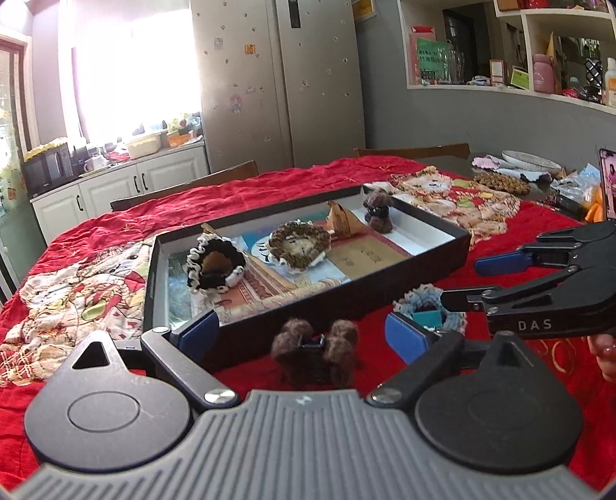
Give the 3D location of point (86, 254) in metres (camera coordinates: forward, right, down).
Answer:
(0.407, -0.393, 0.019)

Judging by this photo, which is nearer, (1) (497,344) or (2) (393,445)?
(2) (393,445)

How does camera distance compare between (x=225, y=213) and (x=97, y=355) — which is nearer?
(x=97, y=355)

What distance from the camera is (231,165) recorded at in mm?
1437

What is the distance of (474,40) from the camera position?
1947 mm

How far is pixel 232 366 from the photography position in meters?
0.203

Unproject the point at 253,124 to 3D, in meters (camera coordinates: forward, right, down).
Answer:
(1.388, -0.267, -0.628)

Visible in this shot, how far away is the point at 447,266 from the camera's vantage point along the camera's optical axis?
26.8 centimetres

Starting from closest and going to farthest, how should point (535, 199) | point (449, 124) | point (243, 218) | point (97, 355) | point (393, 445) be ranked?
point (393, 445) → point (97, 355) → point (243, 218) → point (535, 199) → point (449, 124)

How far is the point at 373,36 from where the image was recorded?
1316 mm

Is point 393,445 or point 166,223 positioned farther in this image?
point 166,223

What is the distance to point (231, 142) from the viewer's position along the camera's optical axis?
4.559ft

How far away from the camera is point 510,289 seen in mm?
144

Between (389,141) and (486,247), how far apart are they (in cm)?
137.2

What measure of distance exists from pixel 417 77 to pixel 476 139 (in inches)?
18.14

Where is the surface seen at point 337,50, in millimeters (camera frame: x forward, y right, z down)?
(1355, 187, -1107)

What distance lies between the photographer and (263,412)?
0.174 feet

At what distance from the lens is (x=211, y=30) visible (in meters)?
1.092

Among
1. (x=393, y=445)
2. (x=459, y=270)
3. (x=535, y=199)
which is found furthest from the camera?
(x=535, y=199)

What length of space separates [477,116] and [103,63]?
2522 millimetres

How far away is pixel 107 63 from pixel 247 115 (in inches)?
57.86

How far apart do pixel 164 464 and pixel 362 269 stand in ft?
0.905

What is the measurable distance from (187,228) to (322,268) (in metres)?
0.191
